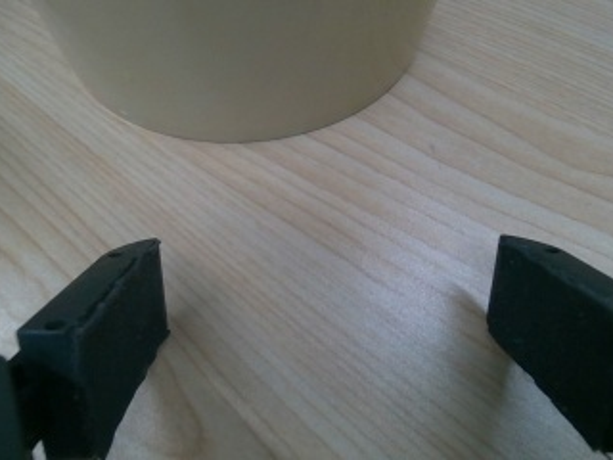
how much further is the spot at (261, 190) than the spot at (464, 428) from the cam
2.9 cm
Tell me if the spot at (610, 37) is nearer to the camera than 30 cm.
Yes
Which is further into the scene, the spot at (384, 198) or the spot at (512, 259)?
The spot at (384, 198)
